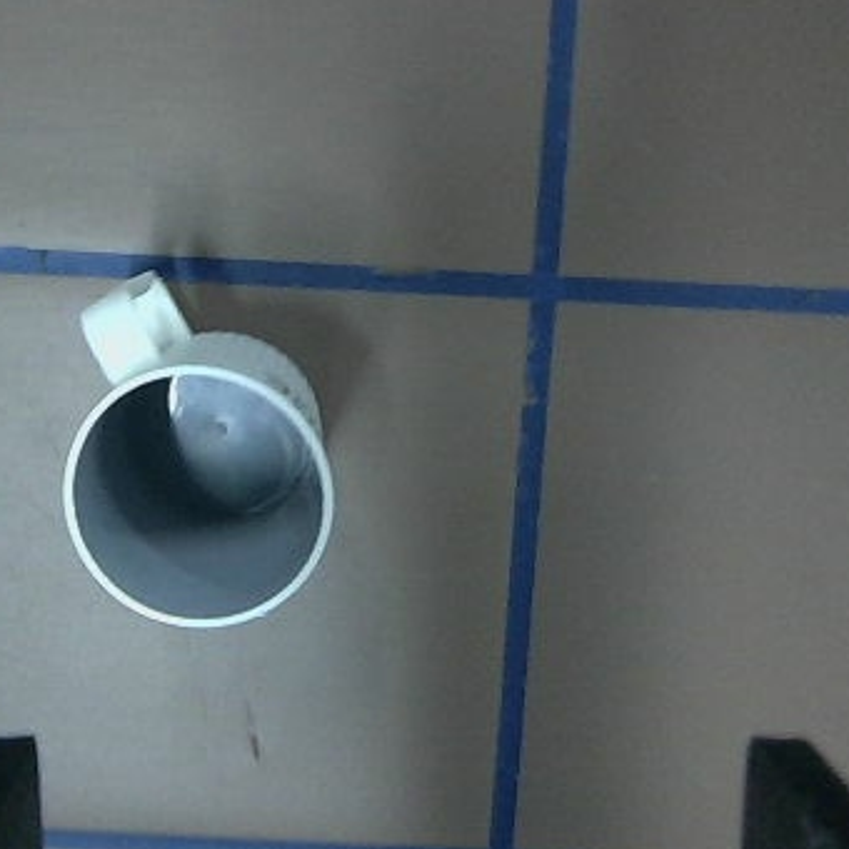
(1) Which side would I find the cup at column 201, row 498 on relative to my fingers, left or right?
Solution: left
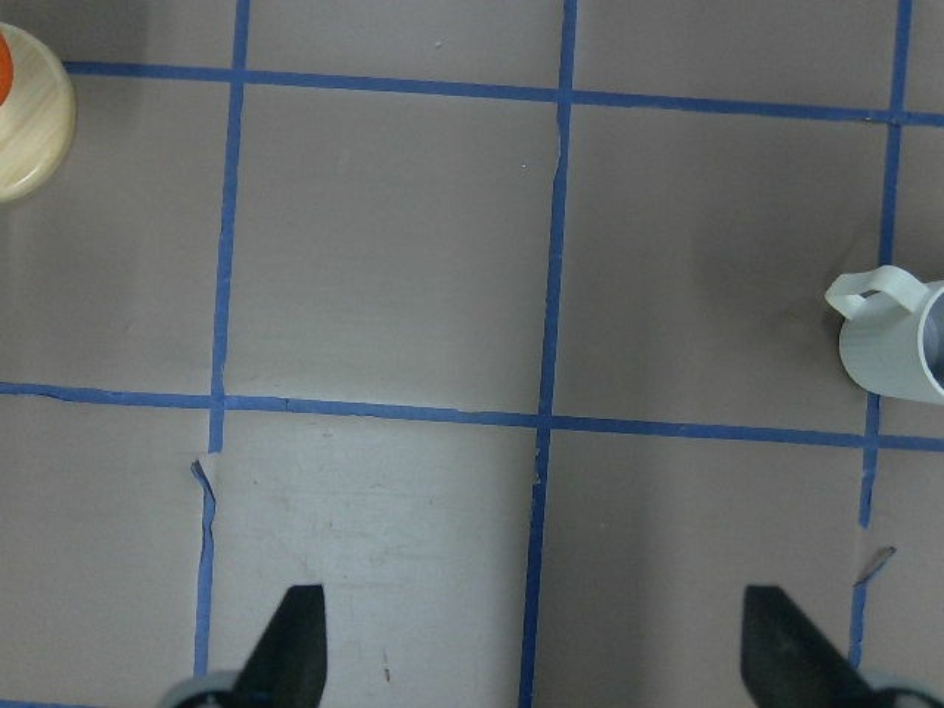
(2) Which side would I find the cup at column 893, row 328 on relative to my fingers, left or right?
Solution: right
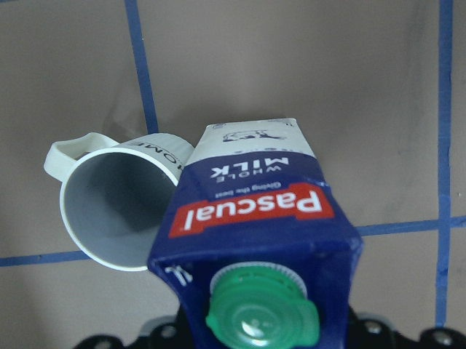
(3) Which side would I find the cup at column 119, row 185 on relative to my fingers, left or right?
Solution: left
